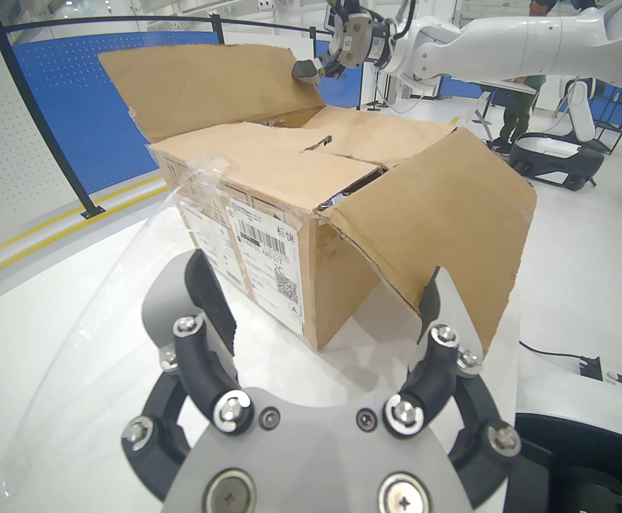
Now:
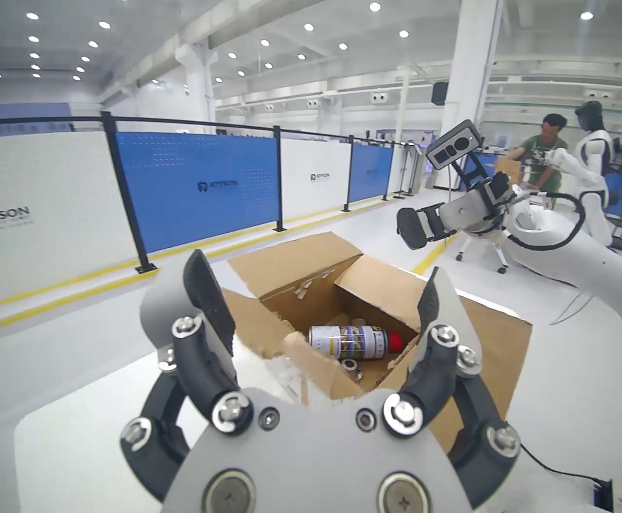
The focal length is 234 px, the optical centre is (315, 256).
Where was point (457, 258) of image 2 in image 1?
hidden
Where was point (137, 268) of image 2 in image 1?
[82, 214]
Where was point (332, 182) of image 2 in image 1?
hidden
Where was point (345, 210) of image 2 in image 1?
hidden
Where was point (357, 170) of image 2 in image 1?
hidden
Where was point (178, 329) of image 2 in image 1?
on the gripper
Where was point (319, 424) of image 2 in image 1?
on the gripper
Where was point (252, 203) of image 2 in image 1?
hidden
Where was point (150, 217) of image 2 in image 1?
[80, 151]
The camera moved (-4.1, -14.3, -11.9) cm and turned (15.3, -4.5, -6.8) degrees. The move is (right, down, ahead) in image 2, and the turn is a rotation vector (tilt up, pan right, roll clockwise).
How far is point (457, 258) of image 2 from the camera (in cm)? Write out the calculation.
In image 1: hidden, so can't triangulate
Depth by eye ≈ 244.6 cm
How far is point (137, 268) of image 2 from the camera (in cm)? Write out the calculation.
In image 1: (82, 214)
Lens distortion: too large to triangulate
Depth by eye ≈ 190.1 cm
